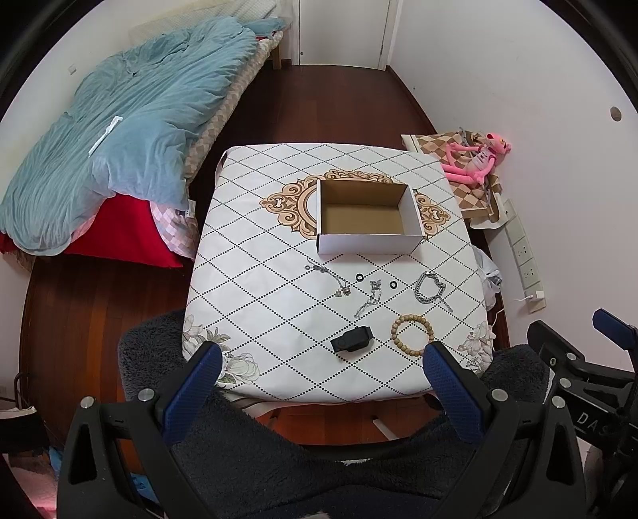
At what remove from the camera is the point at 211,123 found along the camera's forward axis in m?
0.619

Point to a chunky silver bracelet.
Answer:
[429,288]

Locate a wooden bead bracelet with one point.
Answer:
(412, 334)

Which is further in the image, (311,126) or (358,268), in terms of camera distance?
(311,126)

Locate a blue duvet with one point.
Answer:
[120,132]

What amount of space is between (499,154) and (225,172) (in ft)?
3.274

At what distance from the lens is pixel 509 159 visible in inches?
26.68

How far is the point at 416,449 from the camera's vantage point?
27.4 centimetres

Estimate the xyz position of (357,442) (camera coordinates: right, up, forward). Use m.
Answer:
(0.123, -0.568, 0.667)

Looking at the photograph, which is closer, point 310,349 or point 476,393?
point 476,393

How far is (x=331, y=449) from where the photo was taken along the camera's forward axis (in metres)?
0.350

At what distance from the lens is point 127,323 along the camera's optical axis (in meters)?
0.794

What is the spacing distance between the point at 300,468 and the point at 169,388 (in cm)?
29.6

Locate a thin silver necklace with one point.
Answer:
(323,270)

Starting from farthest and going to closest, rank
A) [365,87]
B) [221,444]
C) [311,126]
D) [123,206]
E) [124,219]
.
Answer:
[365,87], [311,126], [124,219], [123,206], [221,444]

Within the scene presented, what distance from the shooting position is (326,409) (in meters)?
0.712

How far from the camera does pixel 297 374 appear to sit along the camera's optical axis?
35.6 cm

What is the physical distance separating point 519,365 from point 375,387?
0.859ft

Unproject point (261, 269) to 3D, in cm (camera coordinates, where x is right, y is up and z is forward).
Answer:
(-10.5, 0.3, 42.5)

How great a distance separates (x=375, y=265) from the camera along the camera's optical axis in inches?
17.21

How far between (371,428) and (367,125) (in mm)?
1589

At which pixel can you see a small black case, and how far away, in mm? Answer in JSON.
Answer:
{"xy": [353, 340], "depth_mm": 343}

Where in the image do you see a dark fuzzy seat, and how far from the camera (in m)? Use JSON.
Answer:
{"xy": [318, 463], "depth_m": 0.268}
